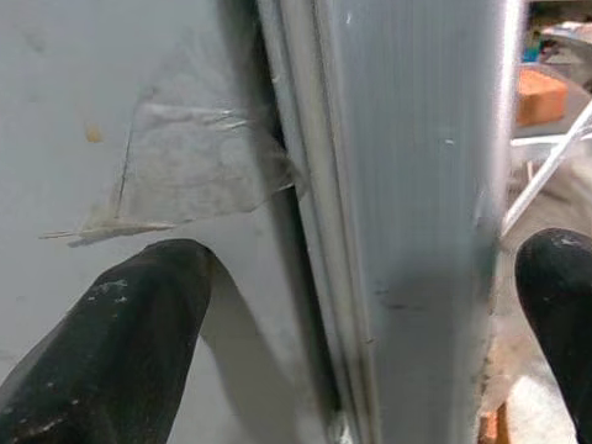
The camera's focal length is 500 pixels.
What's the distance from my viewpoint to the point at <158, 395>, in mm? 74 mm
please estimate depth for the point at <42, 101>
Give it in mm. 92 mm
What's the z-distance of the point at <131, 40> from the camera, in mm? 82 mm
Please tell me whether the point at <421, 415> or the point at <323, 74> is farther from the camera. the point at <421, 415>
